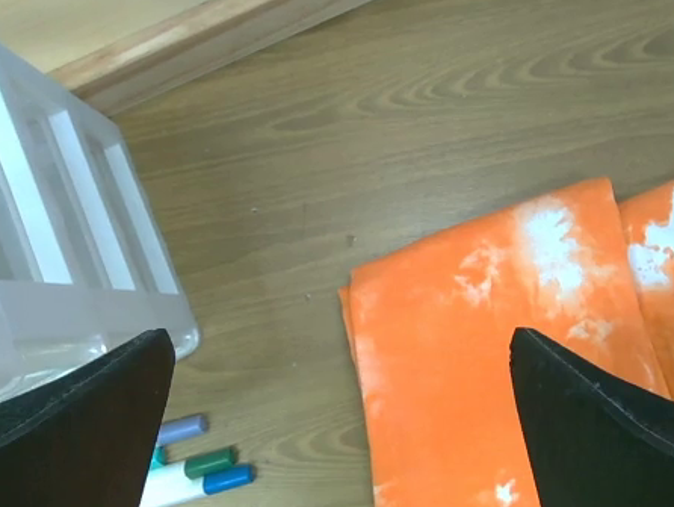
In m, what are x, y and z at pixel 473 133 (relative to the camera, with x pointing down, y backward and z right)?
(-0.079, -0.393, 0.091)

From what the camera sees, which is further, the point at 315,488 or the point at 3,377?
the point at 315,488

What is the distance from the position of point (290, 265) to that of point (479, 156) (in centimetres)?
14.4

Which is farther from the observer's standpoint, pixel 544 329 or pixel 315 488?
pixel 315 488

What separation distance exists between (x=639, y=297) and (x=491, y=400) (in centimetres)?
10.6

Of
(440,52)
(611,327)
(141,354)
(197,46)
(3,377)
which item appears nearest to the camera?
(141,354)

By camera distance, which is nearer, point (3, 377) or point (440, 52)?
point (3, 377)

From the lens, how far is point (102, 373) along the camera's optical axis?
0.115m

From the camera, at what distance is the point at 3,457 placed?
3.25 inches

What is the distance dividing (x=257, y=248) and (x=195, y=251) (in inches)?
1.64

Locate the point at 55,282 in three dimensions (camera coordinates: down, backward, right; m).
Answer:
(0.012, -0.254, -0.119)

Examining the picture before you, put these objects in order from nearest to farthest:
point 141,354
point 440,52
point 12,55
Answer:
point 141,354 < point 12,55 < point 440,52

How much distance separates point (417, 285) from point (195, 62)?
20.4 centimetres

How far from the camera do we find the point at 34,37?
421mm

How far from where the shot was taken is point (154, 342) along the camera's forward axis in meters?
0.142

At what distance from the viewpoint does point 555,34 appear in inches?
15.58

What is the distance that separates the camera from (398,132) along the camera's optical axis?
397mm

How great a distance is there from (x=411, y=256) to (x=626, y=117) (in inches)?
6.96

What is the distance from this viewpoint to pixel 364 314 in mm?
349

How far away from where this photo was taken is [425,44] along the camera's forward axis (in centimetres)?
40.2

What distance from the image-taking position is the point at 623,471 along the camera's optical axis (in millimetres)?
82

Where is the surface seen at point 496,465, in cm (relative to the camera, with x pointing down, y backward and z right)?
(12.6, -34.7, 9.5)

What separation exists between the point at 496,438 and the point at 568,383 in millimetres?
264
